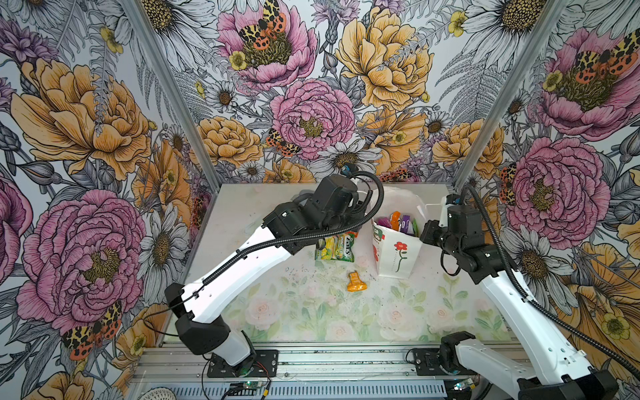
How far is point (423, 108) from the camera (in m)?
0.984
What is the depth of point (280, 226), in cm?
42.8
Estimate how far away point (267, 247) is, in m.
0.411
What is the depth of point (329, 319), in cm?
83.7
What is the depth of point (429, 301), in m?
0.879
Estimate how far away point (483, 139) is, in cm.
105.6
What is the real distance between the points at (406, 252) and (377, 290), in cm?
20.6
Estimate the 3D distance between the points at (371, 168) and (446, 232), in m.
0.628
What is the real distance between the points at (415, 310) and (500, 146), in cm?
70.6
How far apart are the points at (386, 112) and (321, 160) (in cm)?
34.9
